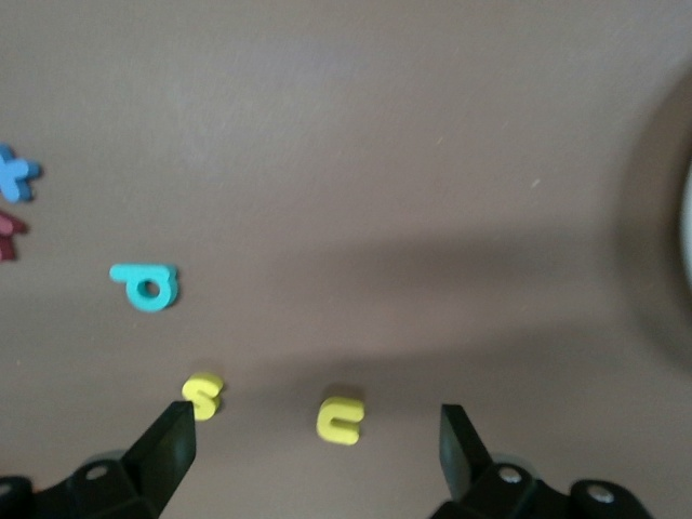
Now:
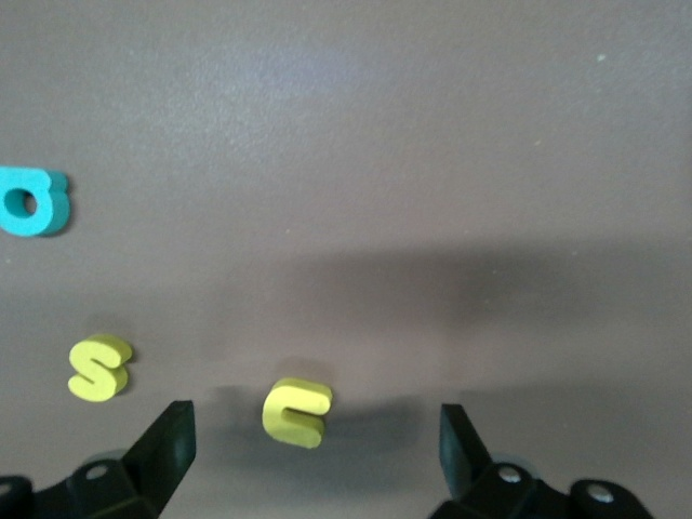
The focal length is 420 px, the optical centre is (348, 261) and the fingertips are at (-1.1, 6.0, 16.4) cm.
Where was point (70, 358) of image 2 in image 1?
[183, 391]
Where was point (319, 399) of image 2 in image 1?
[355, 411]
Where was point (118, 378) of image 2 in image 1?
[215, 403]
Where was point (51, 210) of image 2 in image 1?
[169, 292]
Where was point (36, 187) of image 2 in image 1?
[159, 279]
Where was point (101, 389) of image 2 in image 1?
[204, 411]
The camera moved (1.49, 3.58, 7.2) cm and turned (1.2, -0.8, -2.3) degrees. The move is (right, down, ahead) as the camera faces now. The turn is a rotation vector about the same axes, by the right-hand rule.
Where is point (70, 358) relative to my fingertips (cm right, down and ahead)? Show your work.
Match in image 1: (183, 391)
Lens distortion: small
With the camera's turn undone = (183, 391) rotated by (-1.2, 0.8, 2.3) degrees = (183, 393)
Parallax in x = 183 - 70 = 113 px
Pixels from centre = 183 - 348 = -165 px
Depth = (focal length × move right - pixels from centre × move ahead) / parallax = (420 × 1.49 - (-165) × 7.2) / 113 = (625.8 - (-1188)) / 113 = 1813.8 / 113 = 16.1 cm
Right of the camera ≈ -10.8 cm
Down from the camera ≈ 3.8 cm
From the fingertips = (right, down, depth) - fingertips = (-10.8, 3.8, 16.1) - (-1.1, 6.0, 16.4) = (-9.7, -2.2, -0.3) cm
Between the fingers? no
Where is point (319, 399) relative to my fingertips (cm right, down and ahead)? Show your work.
Match in image 1: (355, 411)
Lens distortion: small
With the camera's turn undone = (355, 411) rotated by (-1.2, 0.8, 2.3) degrees = (355, 421)
Parallax in x = 355 - 319 = 36 px
Pixels from centre = 355 - 348 = 7 px
Depth = (focal length × move right - pixels from centre × move ahead) / parallax = (420 × 1.49 - 7 × 7.2) / 36 = (625.8 - 50.4) / 36 = 575.4 / 36 = 16.0 cm
Right of the camera = (x - centre x) × depth / focal length = (319 - 348) × 16.0 / 420 = -1.1 cm
Down from the camera = (y - centre y) × depth / focal length = (399 - 261) × 16.0 / 420 = 5.3 cm
From the fingertips = (right, down, depth) - fingertips = (-1.1, 5.3, 16.0) - (-1.1, 6.0, 16.4) = (0.0, -0.7, -0.4) cm
Between the fingers? yes
